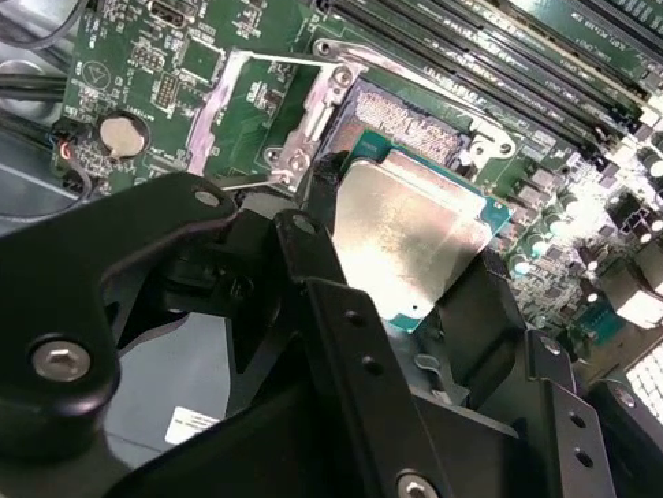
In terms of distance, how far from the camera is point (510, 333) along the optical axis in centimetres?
12.8

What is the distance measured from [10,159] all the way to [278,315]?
0.774ft

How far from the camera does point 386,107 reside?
24.0 cm

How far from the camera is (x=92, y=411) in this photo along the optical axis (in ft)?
0.20

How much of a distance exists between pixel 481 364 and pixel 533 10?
15.7 cm

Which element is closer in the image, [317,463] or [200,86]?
[317,463]

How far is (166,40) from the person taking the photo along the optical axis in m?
0.24

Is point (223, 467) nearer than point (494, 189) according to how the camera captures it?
Yes

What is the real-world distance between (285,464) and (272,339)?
0.106ft

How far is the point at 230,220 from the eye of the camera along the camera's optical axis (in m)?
0.11

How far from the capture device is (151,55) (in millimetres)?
240

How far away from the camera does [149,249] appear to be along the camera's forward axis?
0.09 metres

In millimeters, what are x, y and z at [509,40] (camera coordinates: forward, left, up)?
(220, -73, 86)

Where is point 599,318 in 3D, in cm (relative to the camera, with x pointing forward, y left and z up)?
(29.5, -15.1, -3.9)

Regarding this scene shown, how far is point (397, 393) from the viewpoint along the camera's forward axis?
0.08 meters

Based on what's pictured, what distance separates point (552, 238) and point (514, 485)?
0.22 m

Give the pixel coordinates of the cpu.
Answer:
[405, 229]

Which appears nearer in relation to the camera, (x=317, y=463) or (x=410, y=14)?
(x=317, y=463)
